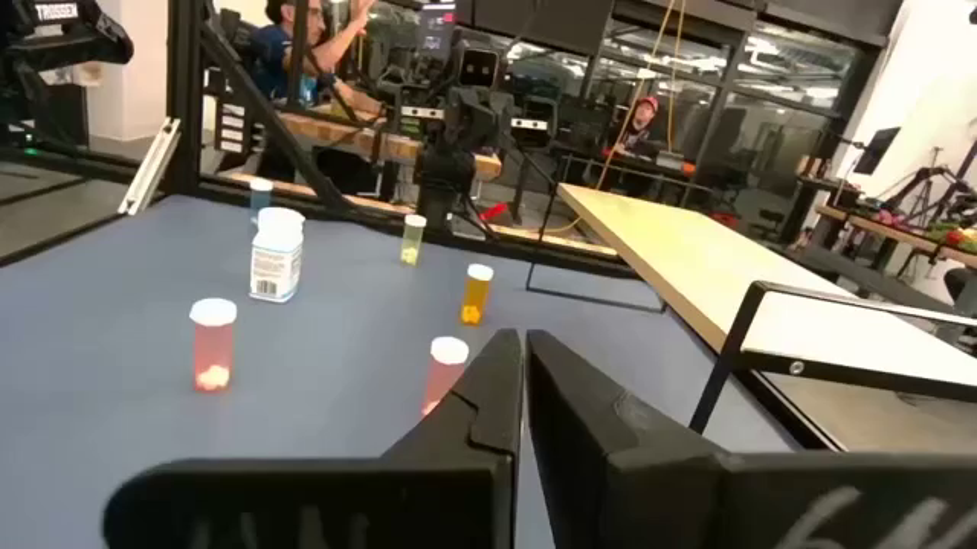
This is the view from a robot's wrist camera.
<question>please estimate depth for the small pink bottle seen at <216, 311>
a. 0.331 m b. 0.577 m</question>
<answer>a. 0.331 m</answer>
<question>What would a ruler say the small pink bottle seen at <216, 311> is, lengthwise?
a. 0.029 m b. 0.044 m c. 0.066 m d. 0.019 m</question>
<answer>c. 0.066 m</answer>
